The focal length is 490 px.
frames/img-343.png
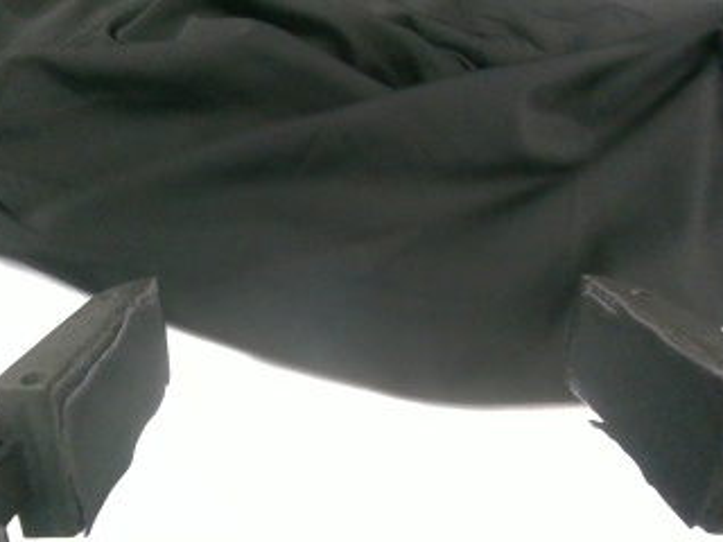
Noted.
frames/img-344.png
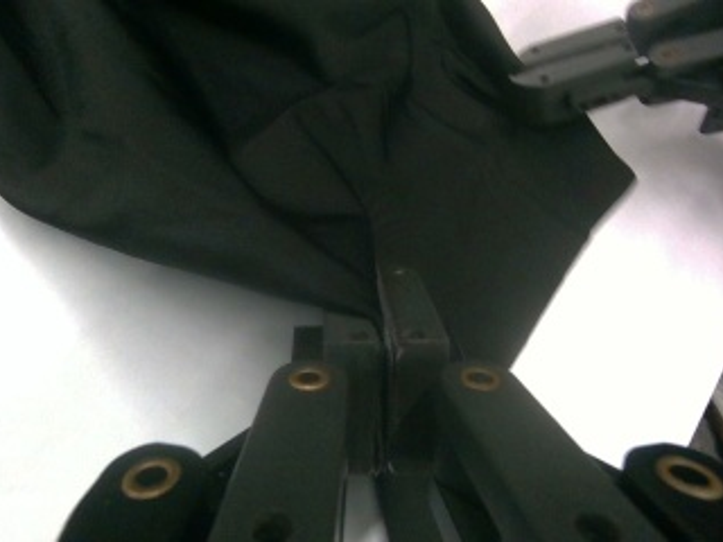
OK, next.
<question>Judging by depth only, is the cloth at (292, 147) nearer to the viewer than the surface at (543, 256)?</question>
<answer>Yes.</answer>
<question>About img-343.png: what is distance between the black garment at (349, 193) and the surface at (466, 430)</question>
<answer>8.3 centimetres.</answer>
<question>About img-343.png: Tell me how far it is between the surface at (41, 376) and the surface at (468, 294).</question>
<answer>13.1 centimetres.</answer>
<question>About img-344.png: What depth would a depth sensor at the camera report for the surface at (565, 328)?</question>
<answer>18.4 centimetres.</answer>
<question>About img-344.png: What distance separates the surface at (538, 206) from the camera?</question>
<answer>19.0 centimetres.</answer>
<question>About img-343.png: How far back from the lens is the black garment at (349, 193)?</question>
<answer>16.6 centimetres.</answer>
